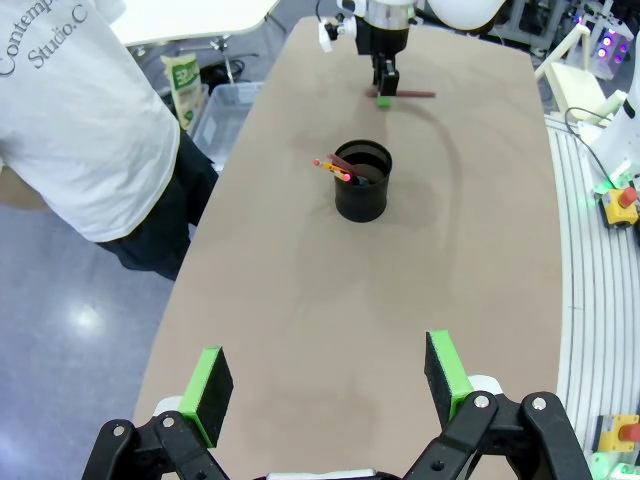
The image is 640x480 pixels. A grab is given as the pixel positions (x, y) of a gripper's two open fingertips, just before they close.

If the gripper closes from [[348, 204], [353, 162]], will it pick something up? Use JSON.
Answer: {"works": true}

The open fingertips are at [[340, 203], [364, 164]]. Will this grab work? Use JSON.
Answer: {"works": true}

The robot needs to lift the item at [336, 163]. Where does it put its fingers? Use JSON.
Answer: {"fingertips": [[330, 200], [380, 173]]}

